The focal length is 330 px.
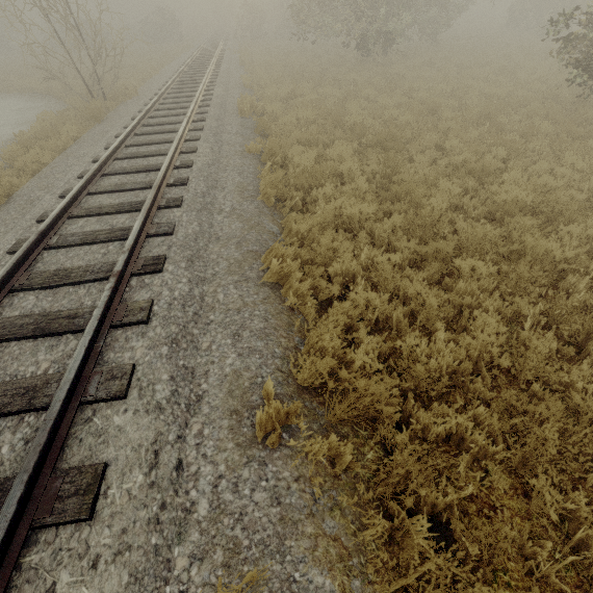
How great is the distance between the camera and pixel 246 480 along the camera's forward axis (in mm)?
2757

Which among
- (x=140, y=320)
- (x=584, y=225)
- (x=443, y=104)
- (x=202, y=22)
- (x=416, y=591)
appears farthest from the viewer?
(x=202, y=22)

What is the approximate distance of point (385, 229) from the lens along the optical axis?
5962mm

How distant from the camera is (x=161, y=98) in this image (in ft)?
43.5

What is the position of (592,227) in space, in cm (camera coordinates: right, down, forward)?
(495, -116, 538)

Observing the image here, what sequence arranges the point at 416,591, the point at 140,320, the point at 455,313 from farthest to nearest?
the point at 455,313, the point at 140,320, the point at 416,591

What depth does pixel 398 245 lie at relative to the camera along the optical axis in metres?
5.56

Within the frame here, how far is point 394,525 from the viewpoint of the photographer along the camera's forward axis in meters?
2.81

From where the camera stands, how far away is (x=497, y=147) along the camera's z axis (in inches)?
324

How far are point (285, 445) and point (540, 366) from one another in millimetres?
2912

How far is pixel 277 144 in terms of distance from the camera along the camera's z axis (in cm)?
899

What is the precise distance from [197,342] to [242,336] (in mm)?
526

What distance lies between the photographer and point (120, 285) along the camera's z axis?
14.5 ft

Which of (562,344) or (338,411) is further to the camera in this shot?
(562,344)

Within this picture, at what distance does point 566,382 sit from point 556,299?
4.34 feet

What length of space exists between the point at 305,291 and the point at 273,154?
537 centimetres

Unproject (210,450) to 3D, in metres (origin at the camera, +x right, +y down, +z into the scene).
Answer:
(-0.75, 1.35, 2.96)

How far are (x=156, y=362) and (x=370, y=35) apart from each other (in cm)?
1994

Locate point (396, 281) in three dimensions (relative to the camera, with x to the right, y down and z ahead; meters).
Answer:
(1.47, -0.22, 4.81)

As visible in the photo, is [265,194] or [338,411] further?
[265,194]

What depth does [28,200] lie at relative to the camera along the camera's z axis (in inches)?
284

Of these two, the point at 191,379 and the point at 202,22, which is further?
the point at 202,22

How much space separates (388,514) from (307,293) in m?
2.62
